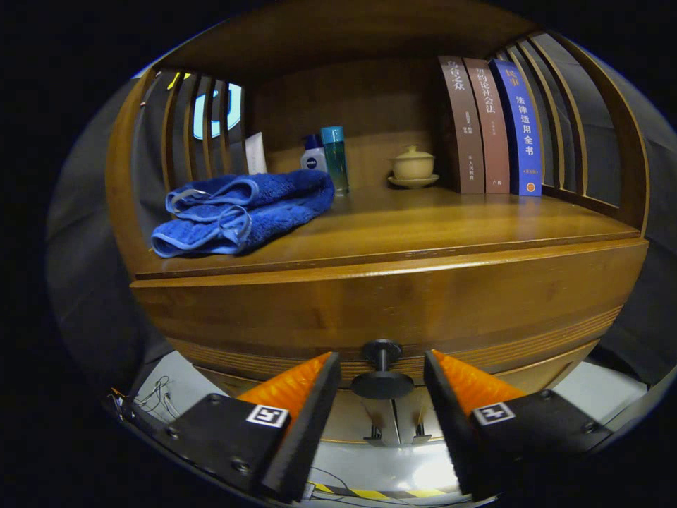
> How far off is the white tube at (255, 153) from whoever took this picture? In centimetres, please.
37.1 centimetres
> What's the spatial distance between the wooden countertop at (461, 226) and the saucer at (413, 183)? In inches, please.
8.5 inches
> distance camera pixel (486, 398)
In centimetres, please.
6.3 centimetres
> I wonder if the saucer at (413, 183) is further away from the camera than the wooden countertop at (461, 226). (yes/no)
yes
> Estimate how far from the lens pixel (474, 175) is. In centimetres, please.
25.0 centimetres
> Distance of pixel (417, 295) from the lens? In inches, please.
4.5 inches
